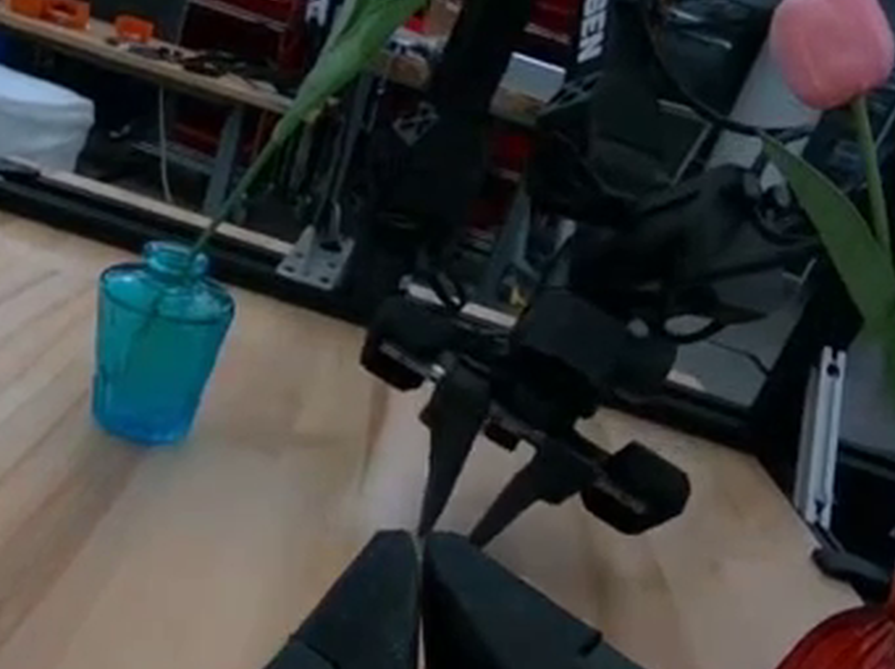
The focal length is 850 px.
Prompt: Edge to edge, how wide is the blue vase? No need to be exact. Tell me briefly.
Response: The blue vase: about 59 millimetres.

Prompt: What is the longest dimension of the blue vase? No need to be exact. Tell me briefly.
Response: About 103 millimetres, I think.

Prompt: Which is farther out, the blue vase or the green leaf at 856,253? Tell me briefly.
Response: Farther: the blue vase

